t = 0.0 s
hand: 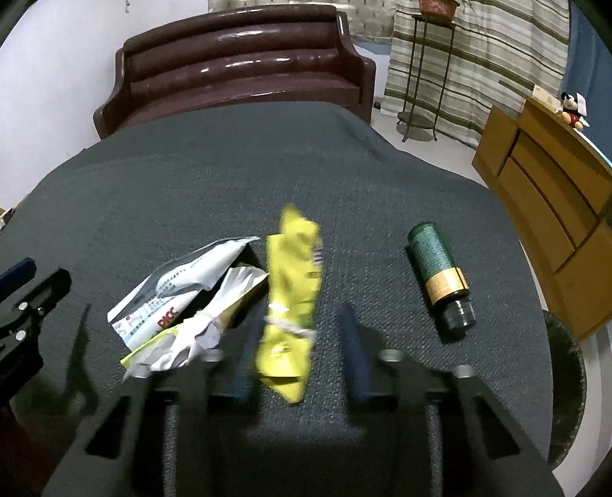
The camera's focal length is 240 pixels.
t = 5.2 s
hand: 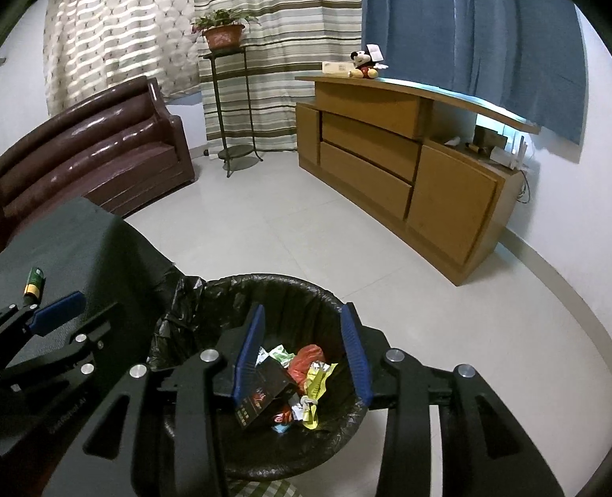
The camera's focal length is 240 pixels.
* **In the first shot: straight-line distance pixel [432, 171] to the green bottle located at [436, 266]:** 151 mm
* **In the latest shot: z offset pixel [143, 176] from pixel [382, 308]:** 519 mm
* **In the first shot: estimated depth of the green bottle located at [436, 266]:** 120 mm
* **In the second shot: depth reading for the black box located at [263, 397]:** 228 mm
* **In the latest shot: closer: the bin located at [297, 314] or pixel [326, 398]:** pixel [326, 398]
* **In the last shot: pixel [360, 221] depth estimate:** 1178 mm
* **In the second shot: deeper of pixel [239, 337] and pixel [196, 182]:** pixel [196, 182]
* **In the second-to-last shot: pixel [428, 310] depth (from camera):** 124 mm
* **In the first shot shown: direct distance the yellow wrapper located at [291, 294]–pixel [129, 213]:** 180 mm
